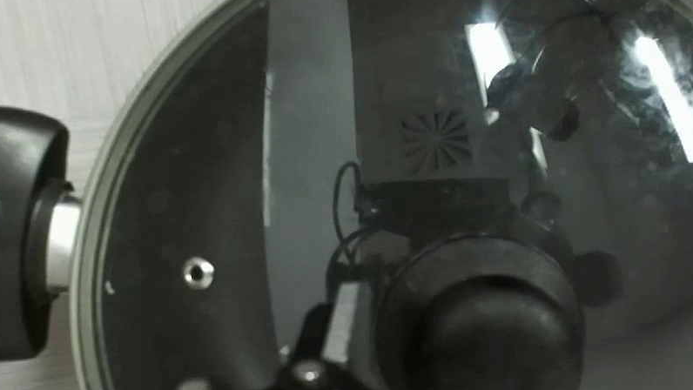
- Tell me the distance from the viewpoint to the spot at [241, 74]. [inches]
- 7.8 in
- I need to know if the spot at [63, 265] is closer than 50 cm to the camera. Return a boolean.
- True
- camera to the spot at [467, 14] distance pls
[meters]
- 0.185 m
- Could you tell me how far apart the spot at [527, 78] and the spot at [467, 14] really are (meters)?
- 0.025 m
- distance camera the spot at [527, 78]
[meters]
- 0.182 m
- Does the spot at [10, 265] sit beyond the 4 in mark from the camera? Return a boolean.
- True
